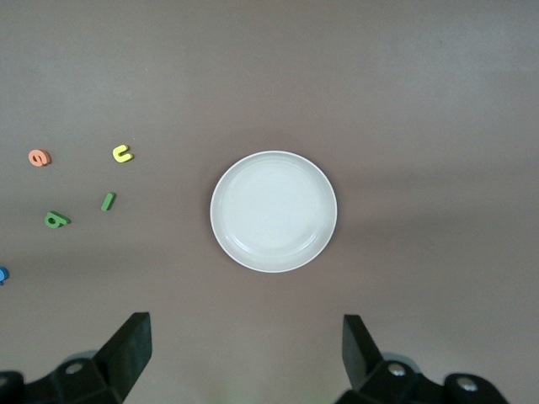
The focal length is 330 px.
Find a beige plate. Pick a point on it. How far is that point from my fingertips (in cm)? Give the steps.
Where the fingertips would meet: pixel (250, 321), depth ≈ 16.4 cm
Beige plate: pixel (273, 211), depth ≈ 52.9 cm
Forward = object depth − fingertip depth = 52.9 − 16.4 = 36.5 cm
Right of the fingertips ≈ 1.4 cm
Down from the fingertips ≈ -4.6 cm
Total distance = √(forward² + right² + down²) = √(36.5² + 1.4² + (-4.6)²) = 36.8 cm
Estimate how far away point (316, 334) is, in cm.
59.2
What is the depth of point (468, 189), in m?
0.530
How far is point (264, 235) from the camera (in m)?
0.540
